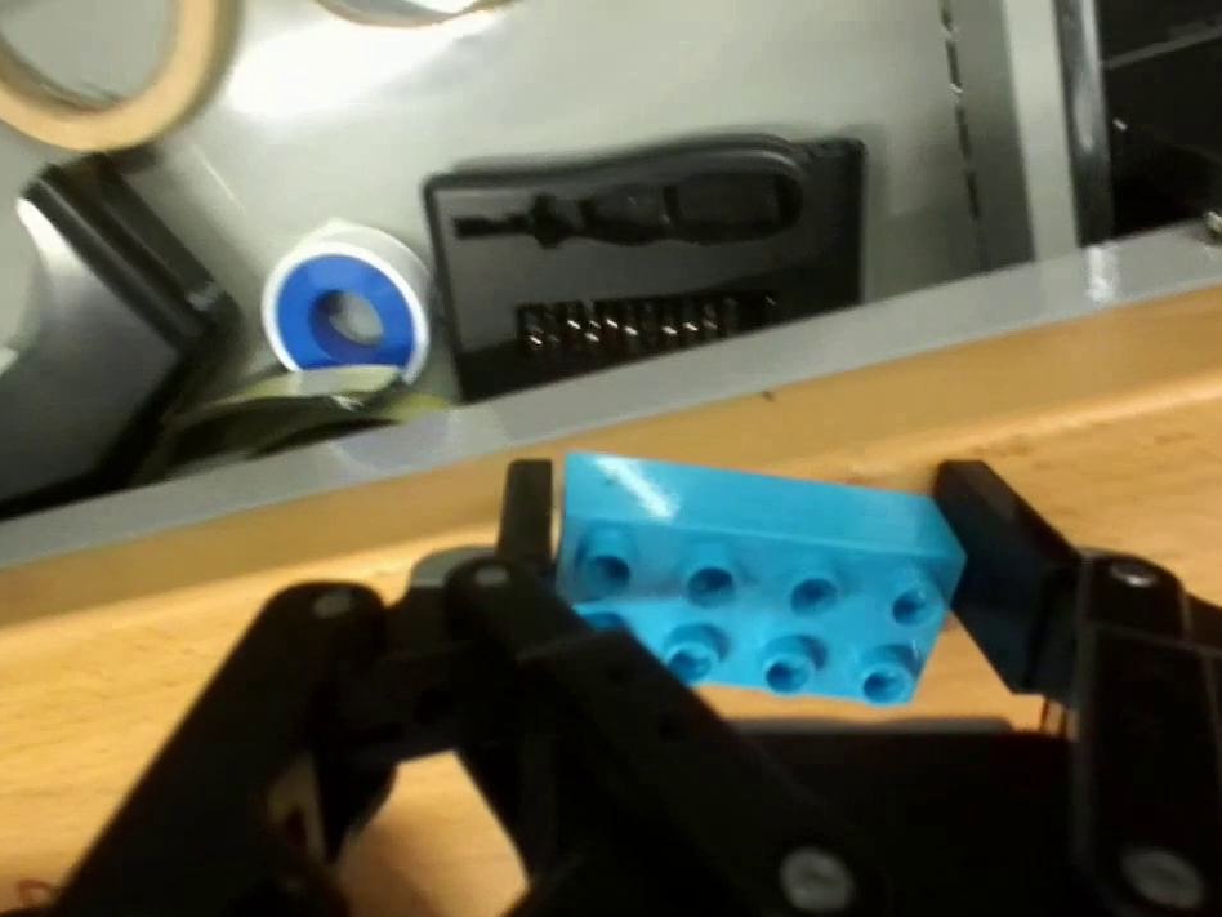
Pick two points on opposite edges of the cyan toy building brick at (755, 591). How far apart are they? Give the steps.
True size ~ 3.6 cm
Opposite edges: (743, 688), (770, 476)
Size in the image = sqrt((770 - 743)**2 + (688 - 476)**2) = 214 px
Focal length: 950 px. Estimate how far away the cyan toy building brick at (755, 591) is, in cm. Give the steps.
Depth = focal length * true size / size in the image = 950 * 3.6 / 214 = 16.0 cm
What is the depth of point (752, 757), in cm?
7.9
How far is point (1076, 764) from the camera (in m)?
0.080
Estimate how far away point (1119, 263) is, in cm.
20.6
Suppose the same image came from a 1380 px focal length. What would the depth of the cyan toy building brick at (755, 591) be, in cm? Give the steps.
Depth = focal length * true size / size in the image = 1380 * 3.6 / 214 = 23.2 cm
